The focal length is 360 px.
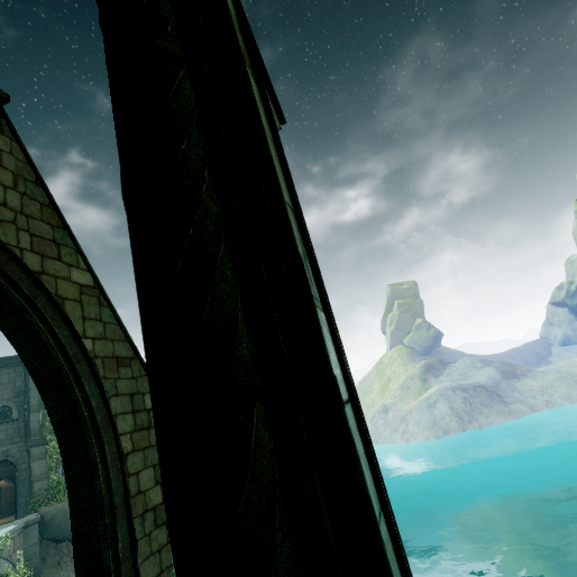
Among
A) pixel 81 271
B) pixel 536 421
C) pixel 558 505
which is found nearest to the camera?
pixel 81 271

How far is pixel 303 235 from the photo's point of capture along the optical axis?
1974 millimetres

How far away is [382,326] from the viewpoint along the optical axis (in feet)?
251

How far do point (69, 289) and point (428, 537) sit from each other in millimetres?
32740

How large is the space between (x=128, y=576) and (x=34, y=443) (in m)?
23.1

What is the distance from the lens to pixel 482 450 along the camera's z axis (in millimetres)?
33733

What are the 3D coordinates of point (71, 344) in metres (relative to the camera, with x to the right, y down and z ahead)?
(-3.19, 0.81, 5.33)

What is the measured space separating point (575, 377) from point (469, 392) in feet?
35.3

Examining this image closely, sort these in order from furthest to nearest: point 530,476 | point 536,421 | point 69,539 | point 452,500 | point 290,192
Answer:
1. point 536,421
2. point 452,500
3. point 530,476
4. point 69,539
5. point 290,192

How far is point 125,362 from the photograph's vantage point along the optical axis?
6163 mm

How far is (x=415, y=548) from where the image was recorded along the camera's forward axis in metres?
27.7

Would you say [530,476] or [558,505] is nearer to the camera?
[558,505]

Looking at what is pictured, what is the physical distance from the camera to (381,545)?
46.7 inches

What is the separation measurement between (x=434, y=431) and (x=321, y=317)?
140 ft

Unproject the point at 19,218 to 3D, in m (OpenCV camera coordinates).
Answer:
(-3.79, -1.00, 5.12)

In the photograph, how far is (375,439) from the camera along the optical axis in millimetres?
44970

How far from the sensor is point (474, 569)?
24913mm

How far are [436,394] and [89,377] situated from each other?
43.6 metres

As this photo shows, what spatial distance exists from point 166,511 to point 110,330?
5.31 m

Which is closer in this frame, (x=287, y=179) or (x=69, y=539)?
(x=287, y=179)

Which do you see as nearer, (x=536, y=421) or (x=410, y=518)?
(x=410, y=518)

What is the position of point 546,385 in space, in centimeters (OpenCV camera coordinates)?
(2909, 1092, 4020)

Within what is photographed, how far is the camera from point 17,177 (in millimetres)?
5307
